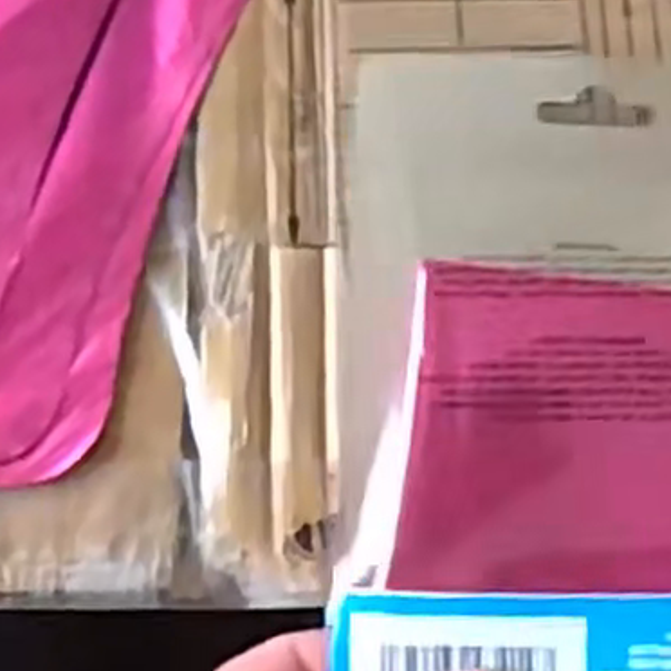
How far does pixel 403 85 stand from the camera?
311 millimetres

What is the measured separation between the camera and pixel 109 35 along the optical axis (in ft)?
1.028

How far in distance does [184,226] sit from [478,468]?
0.302 feet

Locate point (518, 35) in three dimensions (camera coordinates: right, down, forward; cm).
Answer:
(4.7, -7.7, 31.5)

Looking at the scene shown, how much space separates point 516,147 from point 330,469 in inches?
3.55

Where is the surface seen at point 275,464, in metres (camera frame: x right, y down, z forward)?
(-0.014, 0.029, 0.288)

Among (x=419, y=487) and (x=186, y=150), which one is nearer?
(x=419, y=487)

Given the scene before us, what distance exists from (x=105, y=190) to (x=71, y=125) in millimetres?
19

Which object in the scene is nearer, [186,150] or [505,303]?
[505,303]

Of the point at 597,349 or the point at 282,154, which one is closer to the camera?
the point at 597,349

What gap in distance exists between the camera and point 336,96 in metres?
0.311

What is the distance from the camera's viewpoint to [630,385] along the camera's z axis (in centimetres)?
27.7

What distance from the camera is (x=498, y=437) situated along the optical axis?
27.6 cm

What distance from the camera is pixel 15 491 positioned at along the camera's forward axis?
286 millimetres

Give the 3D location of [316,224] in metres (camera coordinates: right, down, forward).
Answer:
(-0.005, -0.027, 0.302)

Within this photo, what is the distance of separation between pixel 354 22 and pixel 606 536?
14.3 centimetres

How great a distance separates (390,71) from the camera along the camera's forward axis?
31.3 centimetres

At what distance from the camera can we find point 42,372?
0.293m

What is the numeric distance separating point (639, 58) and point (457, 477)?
0.119 m

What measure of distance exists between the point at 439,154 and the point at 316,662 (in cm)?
12.1

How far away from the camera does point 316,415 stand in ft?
0.950
